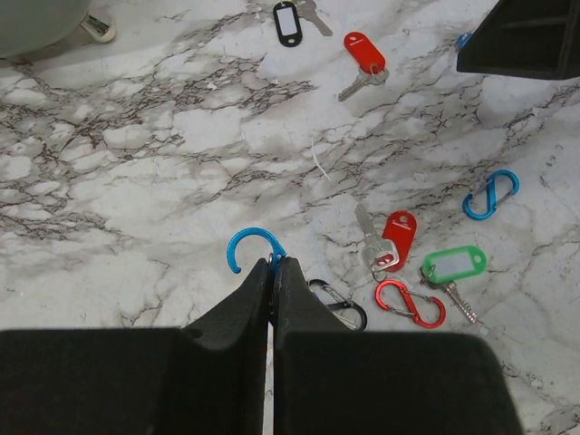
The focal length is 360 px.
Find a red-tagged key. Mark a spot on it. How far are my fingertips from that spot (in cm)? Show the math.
Where the fingertips would meet: at (276, 266), depth ≈ 14.9 cm
Red-tagged key: at (395, 237), depth ≈ 26.6 cm
Forward = object depth - fingertip depth = 26.6 - 14.9 = 11.7 cm
Right of the fingertips ≈ 8.4 cm
Down from the fingertips ≈ -0.7 cm
Distance = √(forward² + right² + down²) = √(11.7² + 8.4² + (-0.7)²) = 14.4 cm
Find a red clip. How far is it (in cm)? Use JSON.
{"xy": [410, 303], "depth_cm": 25.0}
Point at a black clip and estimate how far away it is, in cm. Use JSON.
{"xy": [343, 306], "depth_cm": 24.8}
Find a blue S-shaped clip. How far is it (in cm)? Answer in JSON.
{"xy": [252, 246], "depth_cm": 26.8}
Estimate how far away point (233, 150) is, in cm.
29.0
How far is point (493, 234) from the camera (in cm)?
26.9
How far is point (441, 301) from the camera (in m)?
0.255
